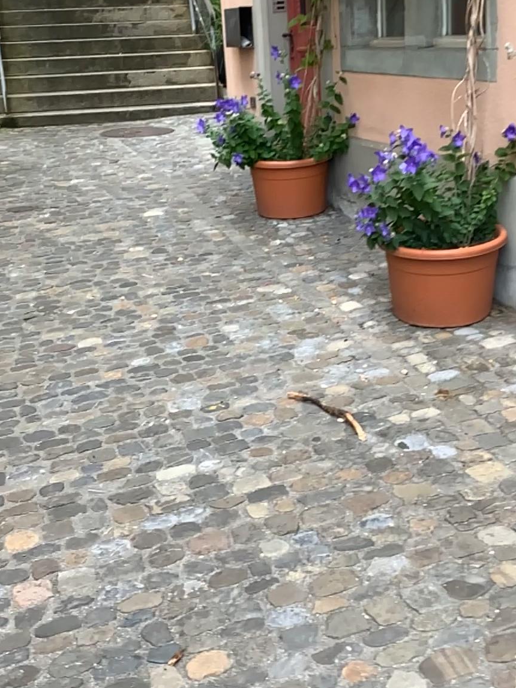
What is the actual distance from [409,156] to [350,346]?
821mm

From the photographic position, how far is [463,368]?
11.9 feet

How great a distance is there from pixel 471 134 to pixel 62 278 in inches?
84.6

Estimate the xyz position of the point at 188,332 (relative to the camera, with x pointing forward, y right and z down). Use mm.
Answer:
(4152, -299, -51)

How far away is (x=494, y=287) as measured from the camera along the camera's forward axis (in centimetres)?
423

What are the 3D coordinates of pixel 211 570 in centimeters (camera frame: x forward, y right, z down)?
(256, -12, 61)

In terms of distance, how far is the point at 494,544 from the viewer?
2.57 meters

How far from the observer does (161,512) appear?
9.35ft

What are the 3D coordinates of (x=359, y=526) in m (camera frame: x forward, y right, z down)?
(2.71, 0.29, 0.52)

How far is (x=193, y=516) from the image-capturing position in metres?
2.82

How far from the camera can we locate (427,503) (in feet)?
9.16

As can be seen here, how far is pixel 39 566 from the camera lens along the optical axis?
2.63 metres

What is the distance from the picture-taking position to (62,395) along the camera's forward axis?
3648mm

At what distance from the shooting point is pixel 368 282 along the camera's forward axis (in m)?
4.59
